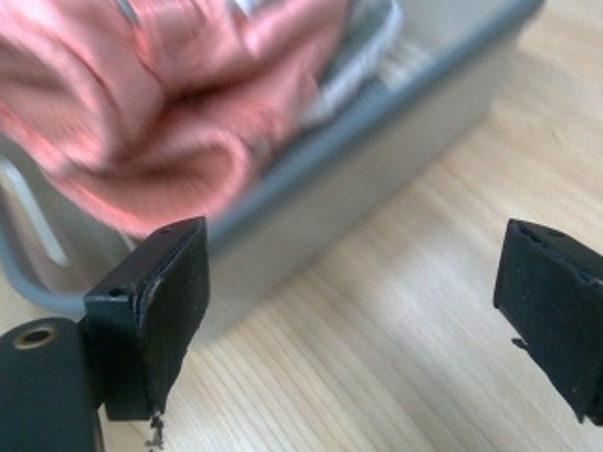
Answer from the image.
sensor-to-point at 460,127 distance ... 23.0 cm
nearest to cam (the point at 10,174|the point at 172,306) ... the point at 172,306
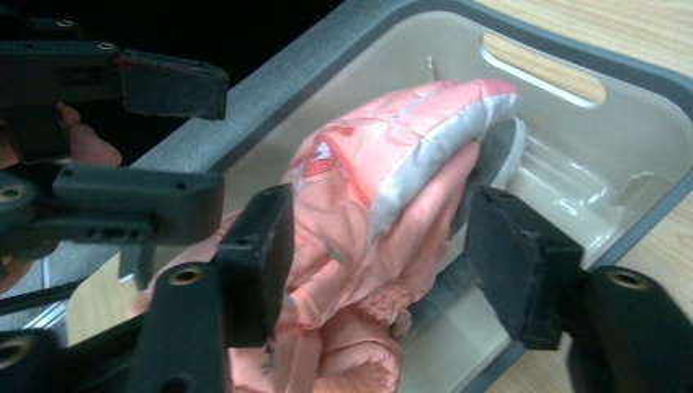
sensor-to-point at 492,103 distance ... 16.6 cm
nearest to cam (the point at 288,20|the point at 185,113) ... the point at 185,113
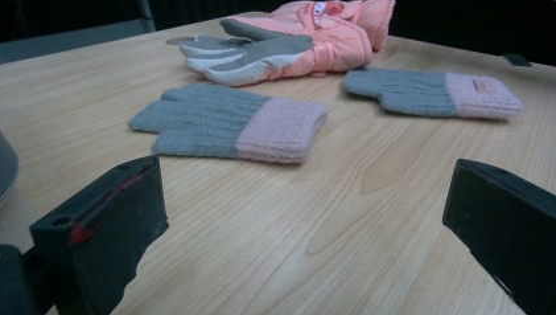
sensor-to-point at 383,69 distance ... 33.1 cm
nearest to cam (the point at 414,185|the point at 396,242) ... the point at 396,242
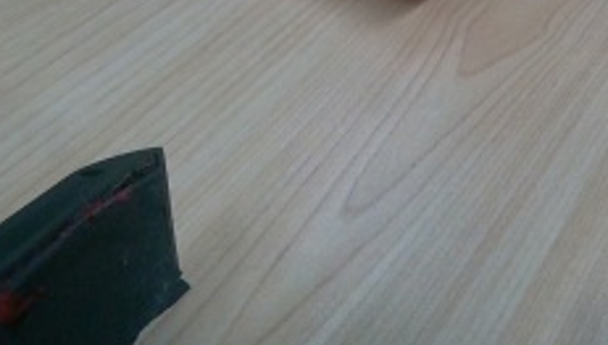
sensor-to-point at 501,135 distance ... 15.2 cm
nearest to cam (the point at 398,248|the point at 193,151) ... the point at 398,248
